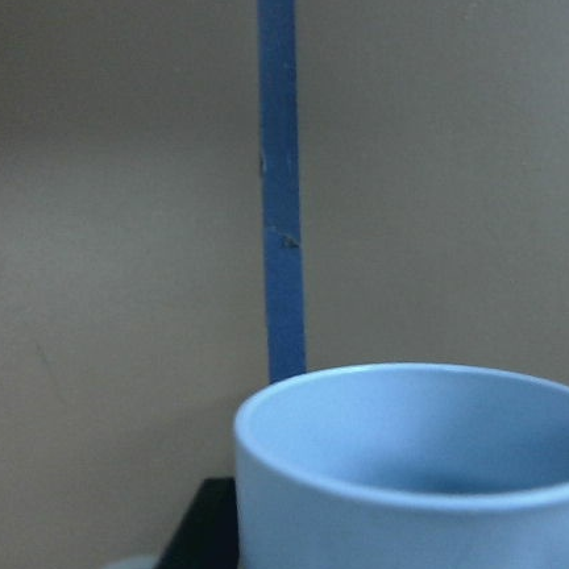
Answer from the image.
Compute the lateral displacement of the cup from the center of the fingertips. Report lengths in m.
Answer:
0.006 metres left
